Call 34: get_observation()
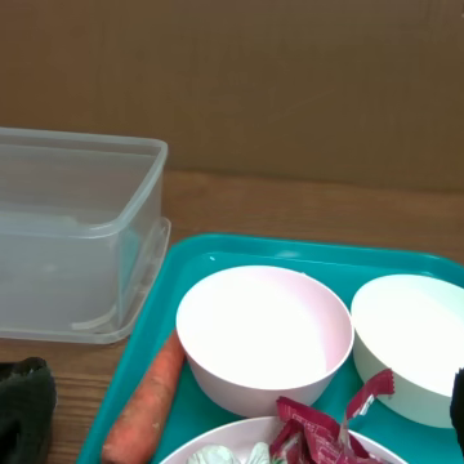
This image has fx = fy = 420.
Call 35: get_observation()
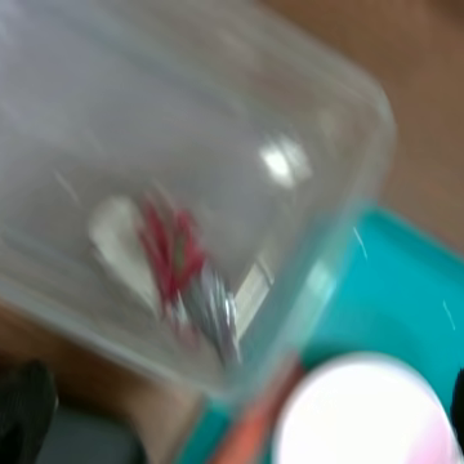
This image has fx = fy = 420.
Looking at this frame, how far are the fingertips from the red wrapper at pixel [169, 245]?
21.3 cm
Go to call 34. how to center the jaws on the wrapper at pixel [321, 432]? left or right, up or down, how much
right by 3.6 cm, then down by 12.3 cm
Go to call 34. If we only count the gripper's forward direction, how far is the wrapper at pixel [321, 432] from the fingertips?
8.3 cm
